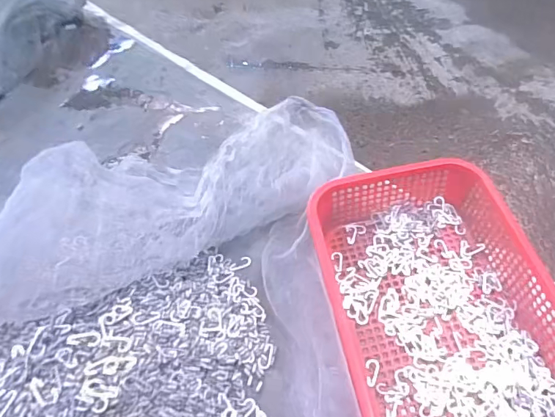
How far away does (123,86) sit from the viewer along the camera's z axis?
42.34 inches

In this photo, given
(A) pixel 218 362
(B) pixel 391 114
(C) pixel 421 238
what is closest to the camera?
(A) pixel 218 362

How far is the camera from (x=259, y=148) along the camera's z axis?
0.779 m

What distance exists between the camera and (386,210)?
2.525 feet

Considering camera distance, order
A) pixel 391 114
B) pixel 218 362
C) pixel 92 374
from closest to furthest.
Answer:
1. pixel 92 374
2. pixel 218 362
3. pixel 391 114

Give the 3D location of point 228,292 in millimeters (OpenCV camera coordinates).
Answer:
(-74, 133, 715)

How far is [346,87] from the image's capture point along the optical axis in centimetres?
122.9

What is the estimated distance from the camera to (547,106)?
1123 mm

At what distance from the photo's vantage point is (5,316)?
61.4 cm

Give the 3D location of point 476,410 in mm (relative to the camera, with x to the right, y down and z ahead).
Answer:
(270, 273, 571)

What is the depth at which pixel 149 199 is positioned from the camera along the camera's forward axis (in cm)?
73.4

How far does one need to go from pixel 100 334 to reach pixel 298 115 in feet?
1.843

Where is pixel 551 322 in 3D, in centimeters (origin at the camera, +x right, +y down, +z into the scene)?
(38.1, 15.8, 57.1)

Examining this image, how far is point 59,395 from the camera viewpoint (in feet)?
1.780

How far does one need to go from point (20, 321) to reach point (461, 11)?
1496 mm

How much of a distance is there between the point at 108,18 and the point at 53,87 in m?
0.292

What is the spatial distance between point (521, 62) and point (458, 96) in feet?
0.884

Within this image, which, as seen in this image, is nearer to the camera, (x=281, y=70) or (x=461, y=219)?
(x=461, y=219)

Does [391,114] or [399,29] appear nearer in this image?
[391,114]

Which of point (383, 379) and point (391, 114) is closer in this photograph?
point (383, 379)

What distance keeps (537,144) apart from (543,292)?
59.4 cm

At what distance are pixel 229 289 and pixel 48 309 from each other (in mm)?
246

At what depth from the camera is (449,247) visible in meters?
0.731
